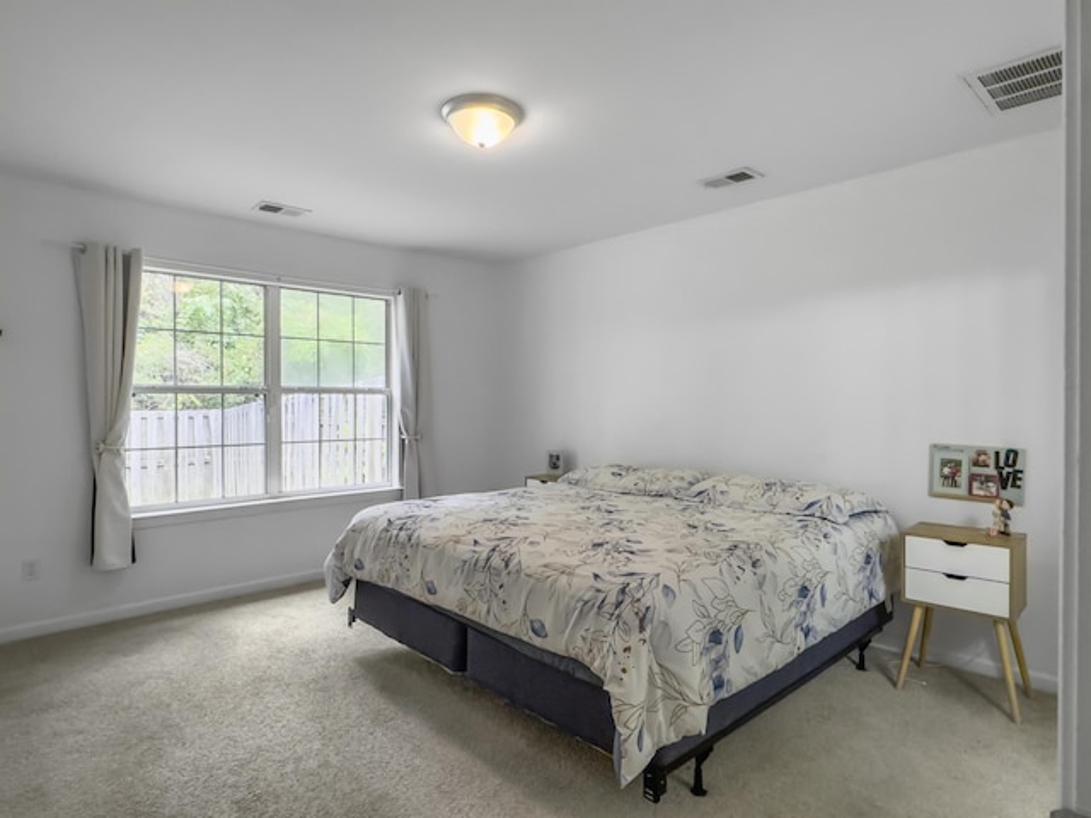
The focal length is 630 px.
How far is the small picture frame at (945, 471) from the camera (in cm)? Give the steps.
Endpoints: (948, 445), (948, 498)
Physical size ≈ 26.8 cm
Size in pixels = 498 − 445 = 53 px
Distance = focal length × physical size / size in pixels = 630 × 26.8 / 53 = 318.6 cm
